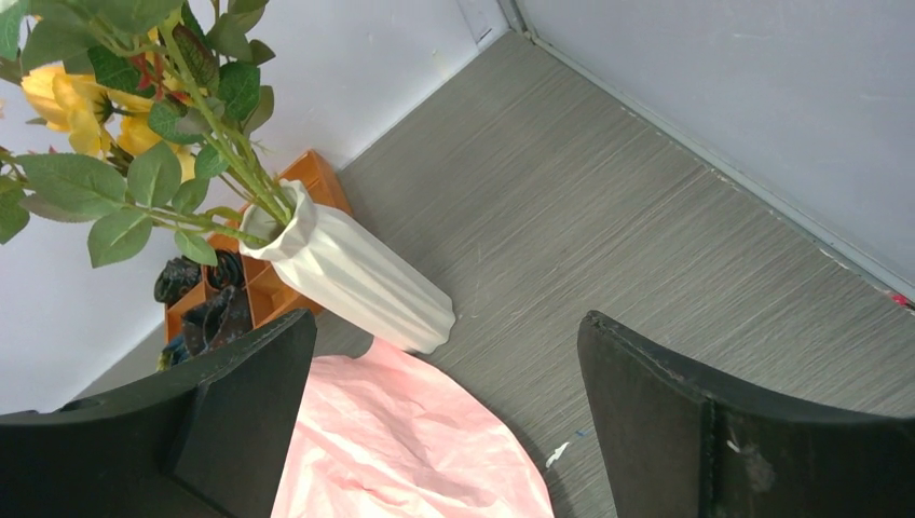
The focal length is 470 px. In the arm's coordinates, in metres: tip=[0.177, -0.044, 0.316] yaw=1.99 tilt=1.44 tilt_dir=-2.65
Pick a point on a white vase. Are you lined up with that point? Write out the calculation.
White vase: pixel (328, 258)
Spot straight below the gripper: (630, 456)
Error right in the picture ≈ -0.170 m
Error up in the picture ≈ 0.136 m
Picture right, in the arm's axes = (cos(yaw), sin(yaw)) = (cos(1.99), sin(1.99)) = (-0.407, 0.913)
Picture up, in the arm's axes = (-sin(yaw), cos(yaw)) = (-0.913, -0.407)
Move = error right × picture right + error up × picture up = -0.170 × (-0.407, 0.913) + 0.136 × (-0.913, -0.407) = (-0.055, -0.211) m
Goal = tip + move = (0.177, -0.044) + (-0.055, -0.211) = (0.122, -0.255) m
Distance to move = √((-0.055)² + (-0.211)²) = 0.218 m
Lined up (within 0.02 m)? 0.218 ≥ 0.02, so no
